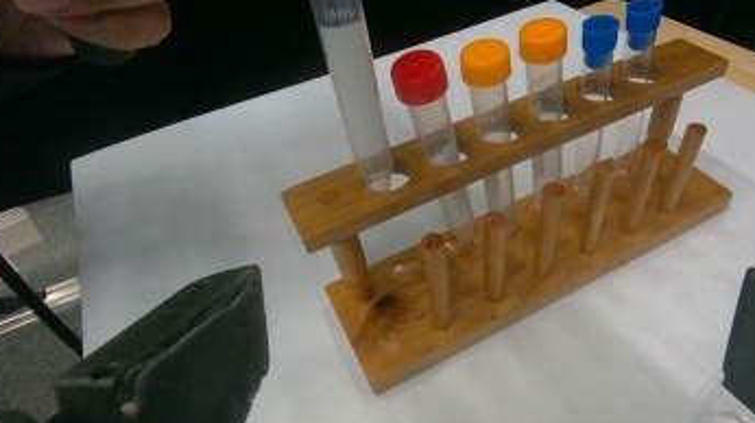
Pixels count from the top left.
### For grasp planning: is the width of the red cap located at (420, 77) less than 2in? Answer in JSON.
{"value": true}

### To get to the wooden tube rack located at (404, 339) in this view, which way must the orange cap located at (542, 33) slide, left or right? Answer in JSON.
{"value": "left"}

### Hey, how would you shift the wooden tube rack located at (404, 339) so it ends up where the red cap located at (420, 77) is? Use the camera's left/right, up/down and forward/back. Measure in inches. Positive means right and down and forward. Answer in JSON.
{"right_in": 0.4, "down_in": -4.2, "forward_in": -2.4}

### For reaching the orange cap located at (542, 33), does the wooden tube rack located at (404, 339) go up or down in the picture? Answer in JSON.
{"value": "up"}

